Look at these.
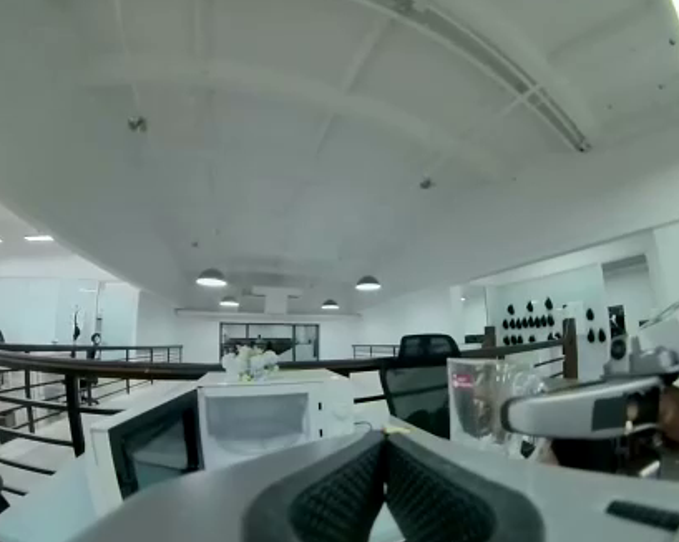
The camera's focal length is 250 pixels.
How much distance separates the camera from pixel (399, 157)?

about 343 centimeters

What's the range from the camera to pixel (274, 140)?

about 317 centimeters

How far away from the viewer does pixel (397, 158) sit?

about 348 centimeters

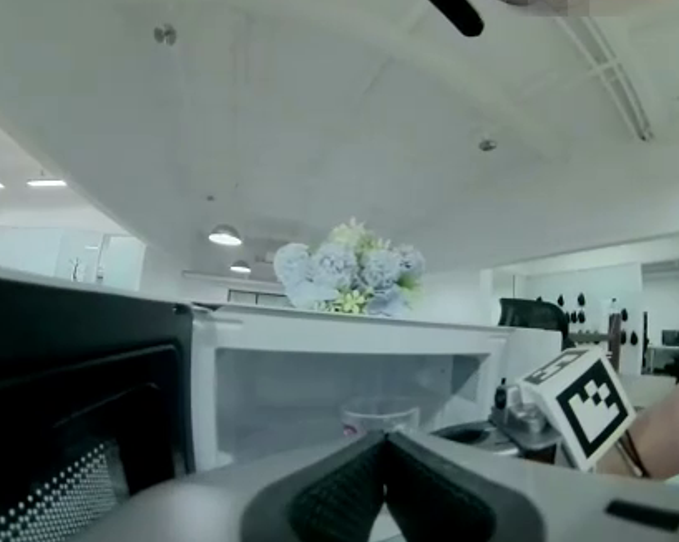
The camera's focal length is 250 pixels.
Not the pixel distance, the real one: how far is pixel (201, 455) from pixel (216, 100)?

about 378 centimeters

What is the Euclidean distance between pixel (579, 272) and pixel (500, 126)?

about 354 centimeters

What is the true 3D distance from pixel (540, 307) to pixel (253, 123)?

about 383 centimeters

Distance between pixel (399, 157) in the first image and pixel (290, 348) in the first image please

about 520 centimeters

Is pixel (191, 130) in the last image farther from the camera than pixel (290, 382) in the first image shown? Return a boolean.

true

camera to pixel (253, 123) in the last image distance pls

about 325 centimeters

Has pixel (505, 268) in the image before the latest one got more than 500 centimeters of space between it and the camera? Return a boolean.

false

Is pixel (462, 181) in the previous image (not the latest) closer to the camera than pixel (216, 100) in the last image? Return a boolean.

false

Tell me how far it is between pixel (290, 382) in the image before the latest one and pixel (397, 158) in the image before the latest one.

about 356 centimeters

